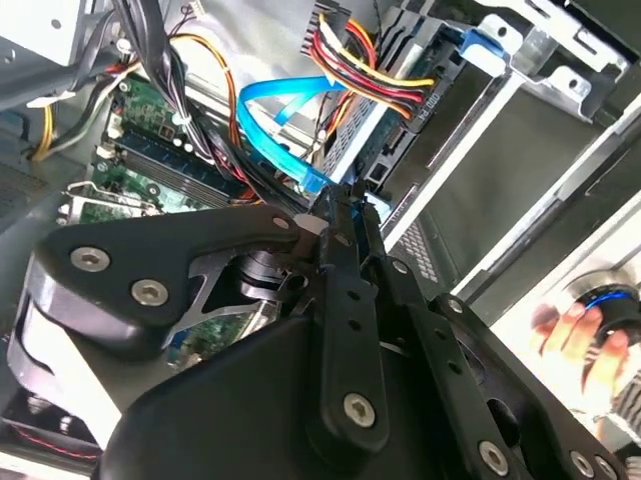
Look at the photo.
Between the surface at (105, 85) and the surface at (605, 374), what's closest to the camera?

the surface at (105, 85)

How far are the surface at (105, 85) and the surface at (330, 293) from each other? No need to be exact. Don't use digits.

twenty-eight centimetres

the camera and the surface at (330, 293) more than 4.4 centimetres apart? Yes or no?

yes

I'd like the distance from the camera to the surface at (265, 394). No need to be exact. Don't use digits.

seven centimetres

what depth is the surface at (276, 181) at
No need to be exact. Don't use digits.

twenty-seven centimetres

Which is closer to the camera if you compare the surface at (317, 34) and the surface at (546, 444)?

the surface at (546, 444)

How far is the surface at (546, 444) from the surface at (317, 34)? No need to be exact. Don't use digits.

sixteen centimetres

